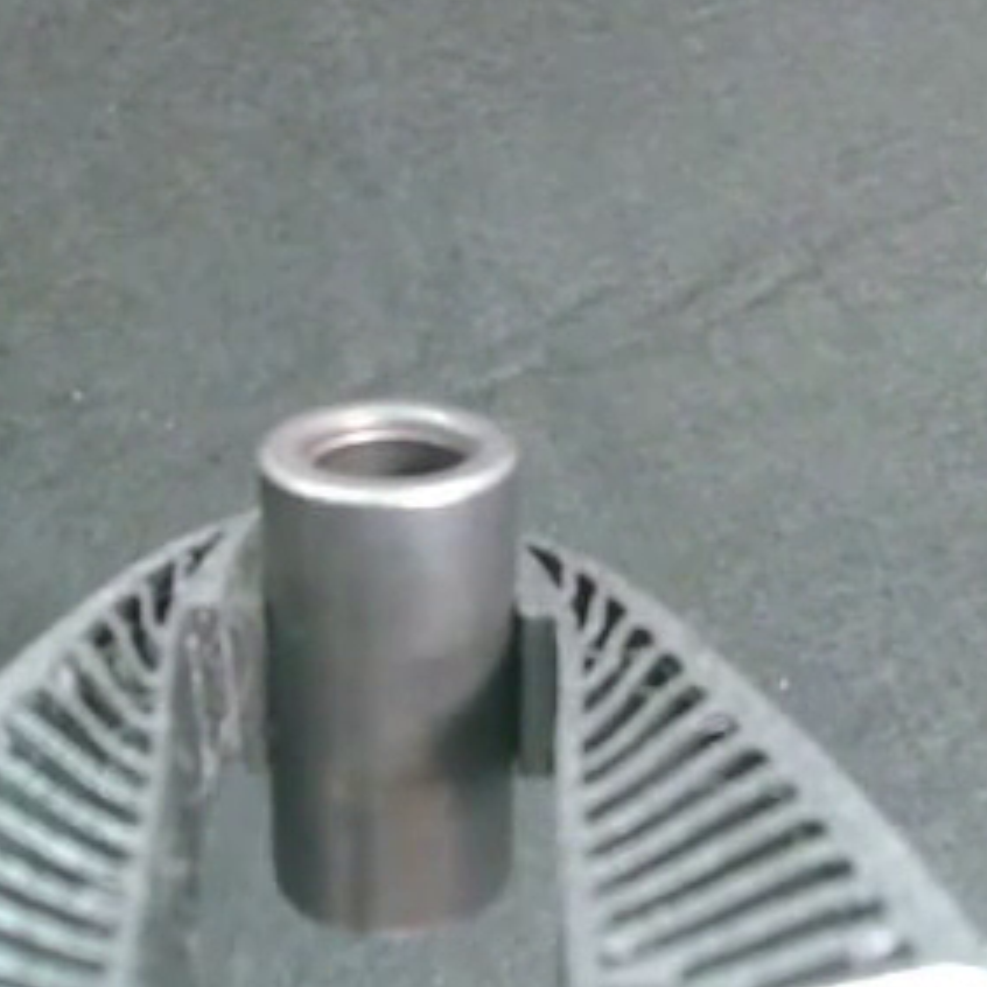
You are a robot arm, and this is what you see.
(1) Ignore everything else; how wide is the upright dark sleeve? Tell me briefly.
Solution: Approximately 0.7 inches.
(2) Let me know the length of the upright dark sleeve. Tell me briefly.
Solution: Looks like 1.6 inches.
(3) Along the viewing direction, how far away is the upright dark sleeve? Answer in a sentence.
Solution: I'd estimate 4.6 inches.
